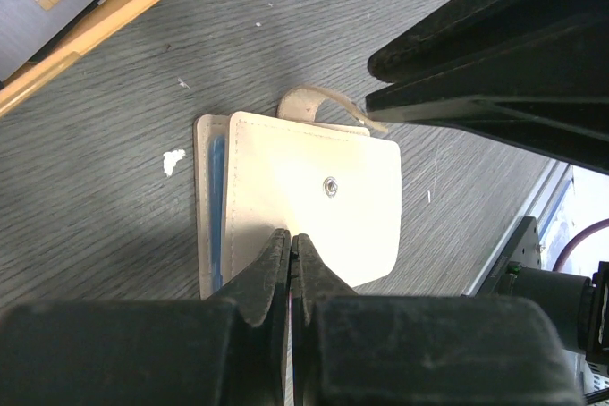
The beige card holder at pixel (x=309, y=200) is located 2.1 centimeters from the end effector's fingertips.
